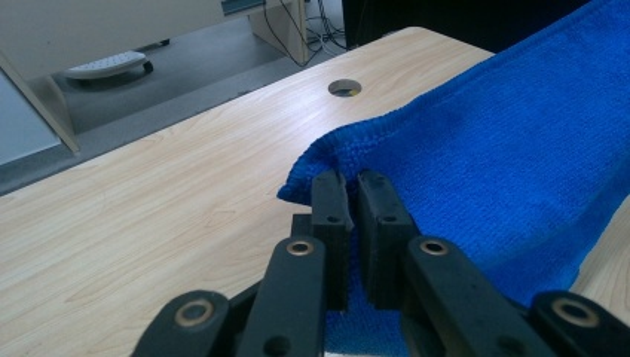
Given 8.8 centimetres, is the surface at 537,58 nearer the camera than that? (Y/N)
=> N
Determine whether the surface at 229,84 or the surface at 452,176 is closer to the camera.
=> The surface at 452,176
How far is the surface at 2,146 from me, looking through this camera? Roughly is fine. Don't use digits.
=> One hundred sixteen centimetres
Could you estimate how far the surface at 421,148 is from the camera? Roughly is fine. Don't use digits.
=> Twelve centimetres
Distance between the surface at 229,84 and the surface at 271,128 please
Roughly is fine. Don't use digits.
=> One hundred thirty-three centimetres
